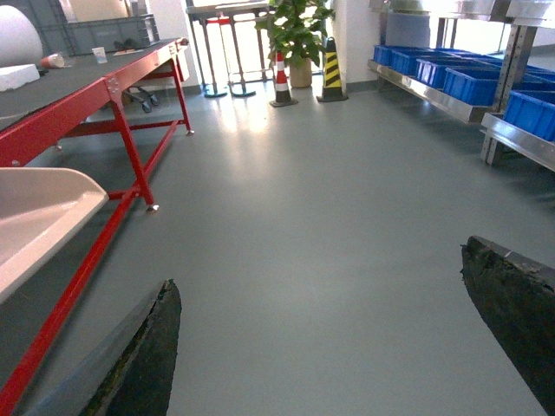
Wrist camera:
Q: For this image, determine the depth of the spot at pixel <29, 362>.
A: 104.8 cm
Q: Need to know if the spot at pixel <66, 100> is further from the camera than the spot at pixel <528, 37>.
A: no
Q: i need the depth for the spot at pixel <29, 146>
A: 103.0 cm
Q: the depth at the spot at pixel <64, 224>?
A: 25.3 cm
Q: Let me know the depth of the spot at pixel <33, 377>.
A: 115.4 cm
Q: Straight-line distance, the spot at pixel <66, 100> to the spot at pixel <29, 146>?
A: 30.6 cm
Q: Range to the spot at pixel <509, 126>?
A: 181.4 cm
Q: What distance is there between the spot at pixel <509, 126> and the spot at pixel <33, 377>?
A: 235.1 cm
